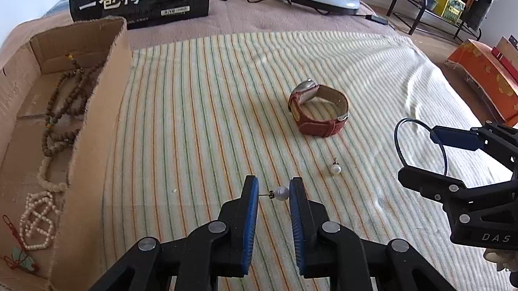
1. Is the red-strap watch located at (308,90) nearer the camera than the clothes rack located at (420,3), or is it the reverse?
The red-strap watch, it seems.
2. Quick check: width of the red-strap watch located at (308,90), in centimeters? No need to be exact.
About 6 cm.
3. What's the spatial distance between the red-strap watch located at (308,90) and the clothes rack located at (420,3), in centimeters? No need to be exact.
About 196 cm.
